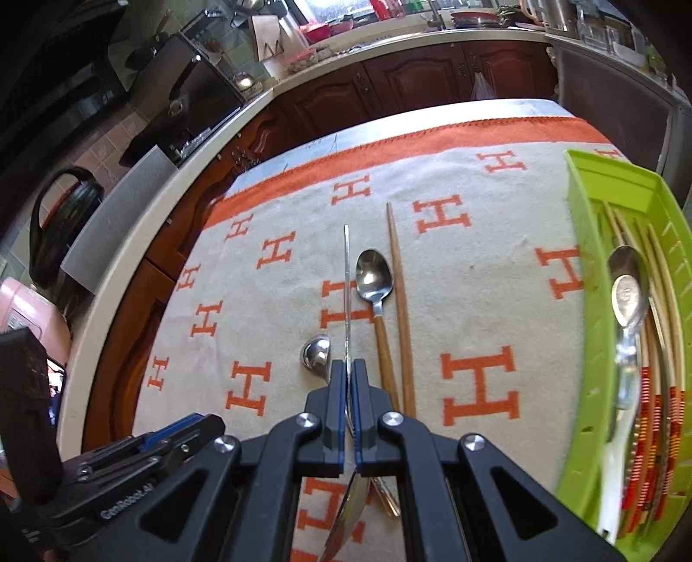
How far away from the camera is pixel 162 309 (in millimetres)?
410

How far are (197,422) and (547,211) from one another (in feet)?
1.03

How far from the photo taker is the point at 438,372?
0.15m

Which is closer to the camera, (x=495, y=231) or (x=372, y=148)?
(x=495, y=231)

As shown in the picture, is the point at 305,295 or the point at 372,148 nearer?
the point at 305,295

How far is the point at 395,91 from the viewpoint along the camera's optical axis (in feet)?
2.39

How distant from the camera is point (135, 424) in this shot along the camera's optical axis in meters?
0.24

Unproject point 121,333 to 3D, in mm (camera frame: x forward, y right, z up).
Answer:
(320, -377, -58)

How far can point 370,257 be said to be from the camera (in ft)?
0.67

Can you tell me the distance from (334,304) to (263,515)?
174mm

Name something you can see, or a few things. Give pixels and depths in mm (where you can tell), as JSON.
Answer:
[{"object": "green tray", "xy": [584, 242]}, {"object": "black kettle", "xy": [61, 216]}, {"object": "wooden-handled spoon", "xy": [374, 277], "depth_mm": 199}, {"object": "small metal spoon", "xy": [316, 352], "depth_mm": 190}]

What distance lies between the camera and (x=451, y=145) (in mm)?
264

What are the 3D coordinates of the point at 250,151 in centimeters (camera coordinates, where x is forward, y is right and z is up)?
(65.8, -28.6, 43.4)

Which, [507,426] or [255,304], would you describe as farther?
[255,304]

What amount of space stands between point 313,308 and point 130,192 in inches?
19.11

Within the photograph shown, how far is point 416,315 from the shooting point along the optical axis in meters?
0.18

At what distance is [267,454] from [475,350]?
13.3 centimetres

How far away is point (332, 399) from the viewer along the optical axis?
9.0cm
